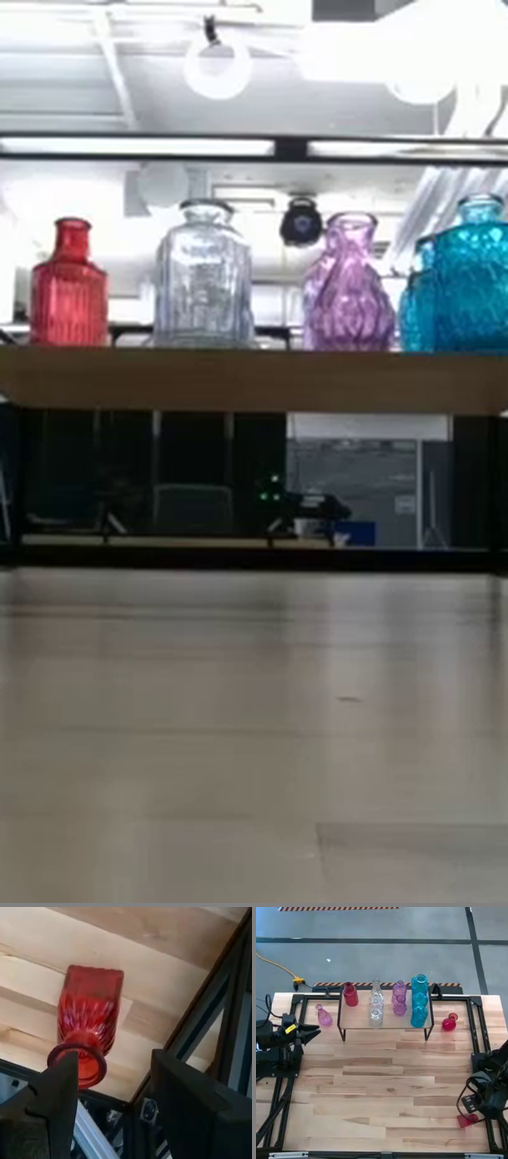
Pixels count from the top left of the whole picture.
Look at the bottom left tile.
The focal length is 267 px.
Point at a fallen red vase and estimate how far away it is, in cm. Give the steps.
Pixel: (88, 1022)
Edges: (57, 1021), (115, 1033)
Size in pixels = sqrt((115 - 57)^2 + (1033 - 1021)^2) = 59 px
Real size: about 4.4 cm
Depth = focal length * real size / size in pixels = 267 * 4.4 / 59 = 19.9 cm
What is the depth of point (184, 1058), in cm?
26.2
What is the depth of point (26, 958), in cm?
25.1
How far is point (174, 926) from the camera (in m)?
0.221
